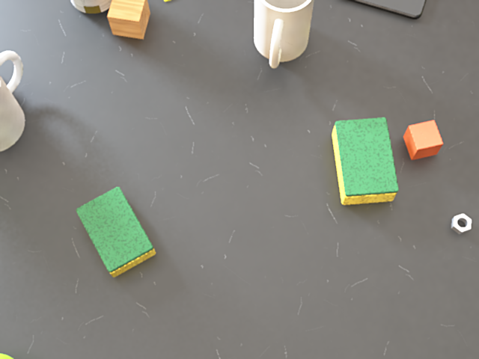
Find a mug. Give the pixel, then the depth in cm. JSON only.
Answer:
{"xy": [282, 28], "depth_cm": 83.0}

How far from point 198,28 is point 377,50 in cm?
23.3

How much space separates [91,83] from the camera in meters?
0.911

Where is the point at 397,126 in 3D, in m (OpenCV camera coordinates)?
(0.193, -0.065, 0.886)

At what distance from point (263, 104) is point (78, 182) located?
9.67 inches

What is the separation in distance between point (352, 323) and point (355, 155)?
0.628ft

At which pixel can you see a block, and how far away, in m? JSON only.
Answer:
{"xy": [129, 17], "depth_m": 0.898}

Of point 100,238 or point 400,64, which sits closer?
point 100,238

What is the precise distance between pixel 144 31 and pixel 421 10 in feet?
1.184

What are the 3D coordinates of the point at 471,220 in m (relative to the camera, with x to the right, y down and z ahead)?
(0.267, 0.047, 0.831)

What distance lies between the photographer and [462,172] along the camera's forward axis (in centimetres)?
86.3

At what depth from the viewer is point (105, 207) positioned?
0.822 metres

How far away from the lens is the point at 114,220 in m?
0.816

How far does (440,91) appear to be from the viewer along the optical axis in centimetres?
90.3

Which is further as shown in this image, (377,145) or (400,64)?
(400,64)

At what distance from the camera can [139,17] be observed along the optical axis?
35.37 inches

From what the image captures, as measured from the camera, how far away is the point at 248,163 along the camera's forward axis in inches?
34.25

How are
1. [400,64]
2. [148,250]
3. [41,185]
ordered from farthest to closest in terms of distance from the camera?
[400,64]
[41,185]
[148,250]

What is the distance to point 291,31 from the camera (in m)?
0.856
